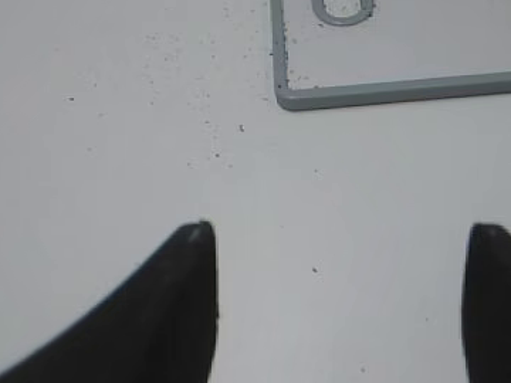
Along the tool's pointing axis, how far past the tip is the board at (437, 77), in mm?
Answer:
294 mm
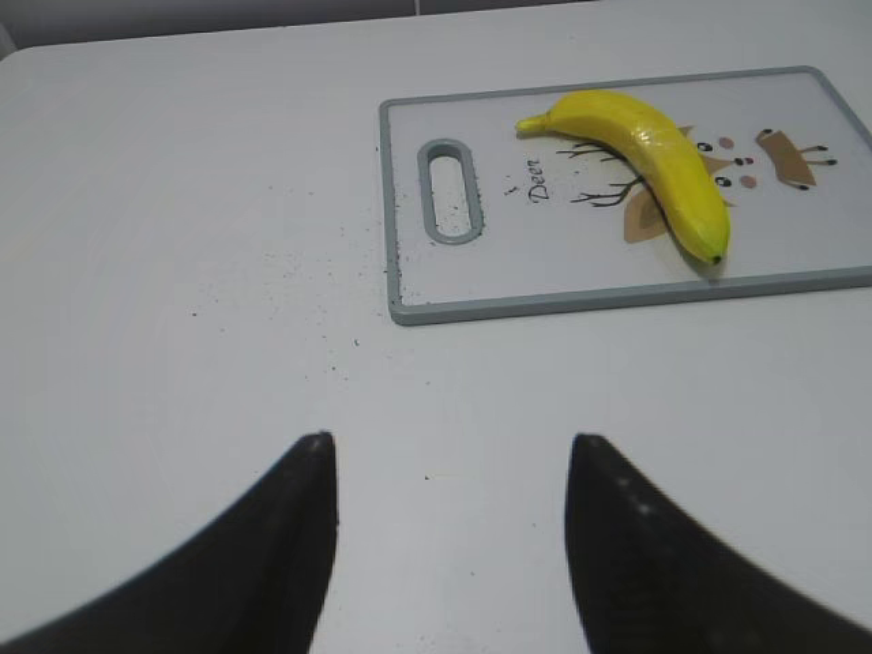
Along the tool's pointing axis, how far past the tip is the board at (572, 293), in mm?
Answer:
293 mm
